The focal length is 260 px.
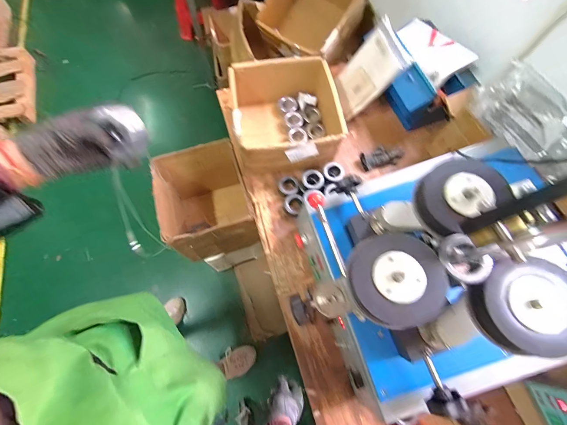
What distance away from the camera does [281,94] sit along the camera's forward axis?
3.206 ft

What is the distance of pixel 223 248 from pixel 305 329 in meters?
0.50

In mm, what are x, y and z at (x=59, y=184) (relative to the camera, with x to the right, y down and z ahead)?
(-1049, -131, 1226)

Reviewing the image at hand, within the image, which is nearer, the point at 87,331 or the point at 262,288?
the point at 87,331

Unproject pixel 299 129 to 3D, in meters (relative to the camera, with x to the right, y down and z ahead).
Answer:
(0.058, -0.296, 0.926)

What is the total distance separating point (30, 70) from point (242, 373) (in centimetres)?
238.5

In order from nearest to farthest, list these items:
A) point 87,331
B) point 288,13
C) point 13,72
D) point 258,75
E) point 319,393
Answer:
point 87,331 < point 319,393 < point 258,75 < point 288,13 < point 13,72

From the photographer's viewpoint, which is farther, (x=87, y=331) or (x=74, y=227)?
(x=74, y=227)

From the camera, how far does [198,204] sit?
45.81 inches

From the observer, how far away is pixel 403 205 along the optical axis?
506 millimetres

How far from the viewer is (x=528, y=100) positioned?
2.241 ft

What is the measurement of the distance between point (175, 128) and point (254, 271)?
4.508ft

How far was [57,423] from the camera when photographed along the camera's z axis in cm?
23.7

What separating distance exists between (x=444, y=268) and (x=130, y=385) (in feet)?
1.63

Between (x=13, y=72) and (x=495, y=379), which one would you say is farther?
(x=13, y=72)

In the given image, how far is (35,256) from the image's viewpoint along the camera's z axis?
4.175ft

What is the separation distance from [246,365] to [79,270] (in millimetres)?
983

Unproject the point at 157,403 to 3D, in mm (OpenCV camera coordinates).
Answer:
(-192, 291, 398)

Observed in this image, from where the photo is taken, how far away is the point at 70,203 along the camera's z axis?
1286 mm

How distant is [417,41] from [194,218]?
1082 mm

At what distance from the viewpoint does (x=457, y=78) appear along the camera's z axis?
827 millimetres

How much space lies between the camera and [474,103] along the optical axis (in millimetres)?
759

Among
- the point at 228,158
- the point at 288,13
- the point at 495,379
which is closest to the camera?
the point at 495,379
